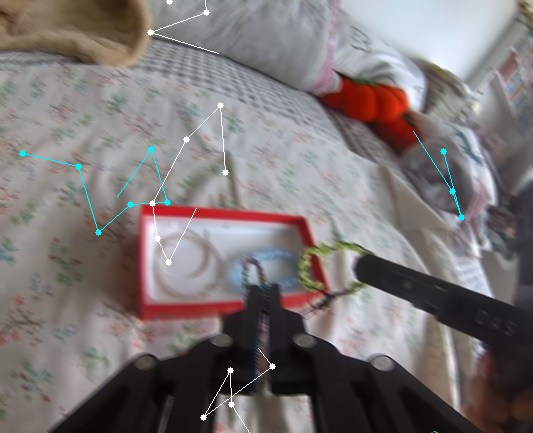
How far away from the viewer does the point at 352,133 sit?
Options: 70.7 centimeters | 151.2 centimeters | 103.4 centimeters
70.7 centimeters
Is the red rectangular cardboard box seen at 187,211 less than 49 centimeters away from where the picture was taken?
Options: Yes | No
Yes
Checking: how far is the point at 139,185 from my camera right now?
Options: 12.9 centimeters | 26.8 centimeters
26.8 centimeters
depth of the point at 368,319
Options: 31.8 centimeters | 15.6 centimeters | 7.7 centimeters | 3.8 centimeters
31.8 centimeters
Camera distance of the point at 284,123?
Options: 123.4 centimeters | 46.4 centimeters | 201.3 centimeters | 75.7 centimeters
46.4 centimeters
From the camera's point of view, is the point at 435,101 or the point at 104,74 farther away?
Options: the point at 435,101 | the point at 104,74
the point at 435,101
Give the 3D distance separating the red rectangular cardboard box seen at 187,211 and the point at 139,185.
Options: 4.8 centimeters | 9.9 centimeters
9.9 centimeters
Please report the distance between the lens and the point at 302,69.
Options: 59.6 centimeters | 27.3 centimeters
59.6 centimeters
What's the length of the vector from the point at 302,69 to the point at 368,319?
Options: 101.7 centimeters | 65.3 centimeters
65.3 centimeters
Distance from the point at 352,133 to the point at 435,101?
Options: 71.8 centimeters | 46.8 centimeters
71.8 centimeters
